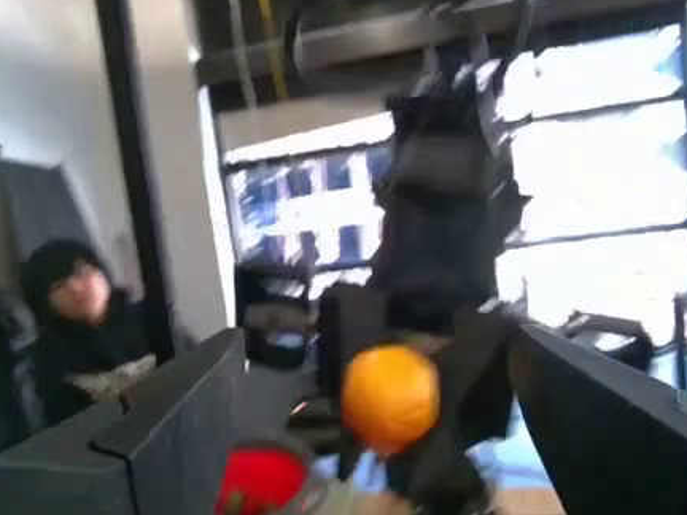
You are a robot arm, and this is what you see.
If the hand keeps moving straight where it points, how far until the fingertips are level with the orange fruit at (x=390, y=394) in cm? 3.3 centimetres.
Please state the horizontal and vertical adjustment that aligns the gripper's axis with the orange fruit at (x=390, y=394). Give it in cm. Right 0.5 centimetres / down 3.7 centimetres.
